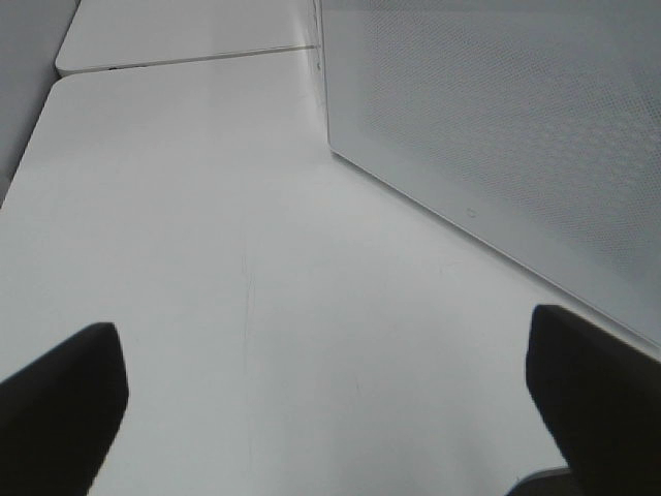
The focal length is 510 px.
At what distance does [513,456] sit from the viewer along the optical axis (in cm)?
33.2

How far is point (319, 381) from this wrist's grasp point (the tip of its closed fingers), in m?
0.267

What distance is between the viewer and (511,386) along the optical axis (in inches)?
14.22

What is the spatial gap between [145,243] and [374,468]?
284mm

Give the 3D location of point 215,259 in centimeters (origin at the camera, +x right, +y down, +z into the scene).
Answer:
(-10.2, 3.1, 45.7)

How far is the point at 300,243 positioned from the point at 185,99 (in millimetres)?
279

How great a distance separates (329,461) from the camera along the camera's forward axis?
33.8cm

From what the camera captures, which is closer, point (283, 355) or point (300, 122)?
point (283, 355)

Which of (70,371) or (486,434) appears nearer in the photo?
(70,371)

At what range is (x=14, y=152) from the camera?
0.584m

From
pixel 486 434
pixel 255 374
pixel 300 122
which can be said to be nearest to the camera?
pixel 486 434

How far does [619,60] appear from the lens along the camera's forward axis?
269 mm

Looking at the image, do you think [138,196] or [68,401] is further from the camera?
[138,196]

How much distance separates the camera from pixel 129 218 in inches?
19.68

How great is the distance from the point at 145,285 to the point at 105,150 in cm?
20.7

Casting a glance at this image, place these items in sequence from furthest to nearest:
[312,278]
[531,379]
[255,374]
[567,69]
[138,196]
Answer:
[138,196], [312,278], [255,374], [567,69], [531,379]

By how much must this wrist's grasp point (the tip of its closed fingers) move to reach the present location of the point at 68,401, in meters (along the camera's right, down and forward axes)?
(-0.049, 0.001, -0.024)

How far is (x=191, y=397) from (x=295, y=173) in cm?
24.2

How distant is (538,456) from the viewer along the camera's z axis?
1.084 ft

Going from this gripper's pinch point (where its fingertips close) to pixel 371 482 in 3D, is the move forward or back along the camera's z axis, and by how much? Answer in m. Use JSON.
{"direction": "forward", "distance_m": 0.207}

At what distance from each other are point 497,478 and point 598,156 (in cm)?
20.9

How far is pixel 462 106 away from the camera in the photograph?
36.9cm

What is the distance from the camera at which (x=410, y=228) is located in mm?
463

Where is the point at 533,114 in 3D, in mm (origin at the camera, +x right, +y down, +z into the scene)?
(131, -71, 327)

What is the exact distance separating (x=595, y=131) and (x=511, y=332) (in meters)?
0.162

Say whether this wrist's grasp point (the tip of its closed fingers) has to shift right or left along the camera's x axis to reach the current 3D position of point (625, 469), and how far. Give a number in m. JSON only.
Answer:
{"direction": "right", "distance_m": 0.051}

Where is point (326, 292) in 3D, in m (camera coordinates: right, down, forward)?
(-0.001, 0.056, 0.425)
